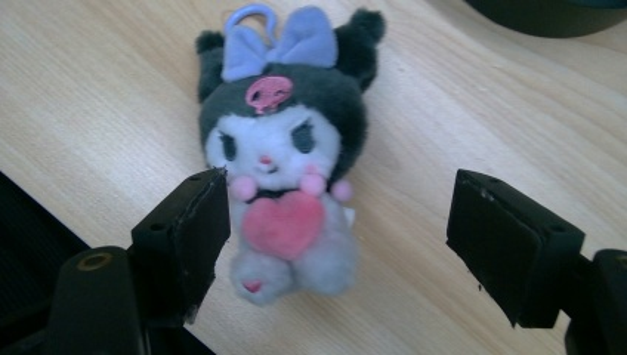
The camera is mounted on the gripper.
Point to the plush toy.
(286, 170)

Estimate, in the real 3D scene, the distance from the spot at (608, 19) to the spot at (414, 330). A rough figure will do.
Roughly 0.18 m

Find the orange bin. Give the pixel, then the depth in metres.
This photo doesn't show any orange bin.

